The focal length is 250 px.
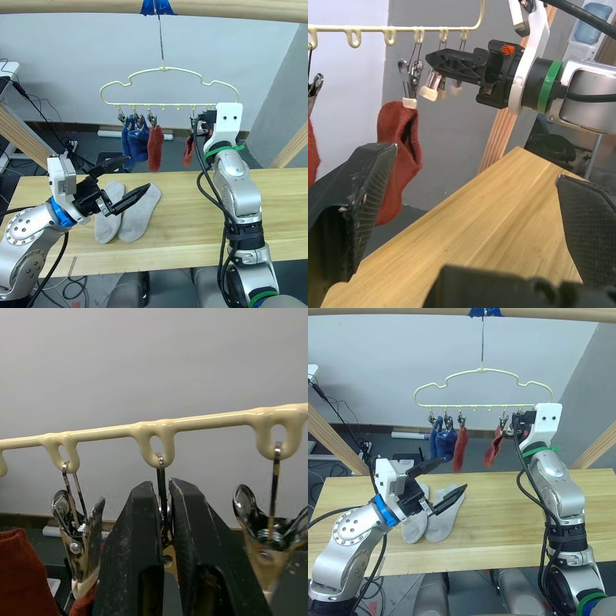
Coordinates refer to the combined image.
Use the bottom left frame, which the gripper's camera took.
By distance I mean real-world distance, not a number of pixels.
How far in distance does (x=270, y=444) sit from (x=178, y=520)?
0.051m

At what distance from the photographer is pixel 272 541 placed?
10.5 centimetres

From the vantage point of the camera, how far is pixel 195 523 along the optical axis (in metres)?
0.072

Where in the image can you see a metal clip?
(161, 501)

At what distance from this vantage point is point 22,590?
200 mm

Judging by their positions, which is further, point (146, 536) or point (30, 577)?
point (30, 577)

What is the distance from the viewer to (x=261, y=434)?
10.0cm

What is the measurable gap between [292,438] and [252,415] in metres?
0.019

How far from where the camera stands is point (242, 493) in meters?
0.103

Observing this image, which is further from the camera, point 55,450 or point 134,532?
point 55,450

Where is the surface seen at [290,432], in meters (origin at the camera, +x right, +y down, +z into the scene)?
(0.053, -0.012, 0.101)

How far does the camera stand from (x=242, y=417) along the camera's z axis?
10.0cm

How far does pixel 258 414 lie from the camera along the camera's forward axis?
99 mm

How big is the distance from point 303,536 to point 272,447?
39 mm

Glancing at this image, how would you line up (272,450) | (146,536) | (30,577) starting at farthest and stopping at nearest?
(30,577) → (272,450) → (146,536)

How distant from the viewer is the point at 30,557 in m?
0.208

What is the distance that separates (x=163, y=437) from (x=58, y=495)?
0.068 m

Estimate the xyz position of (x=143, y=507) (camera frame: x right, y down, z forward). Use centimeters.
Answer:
(-0.3, 1.4, 7.9)
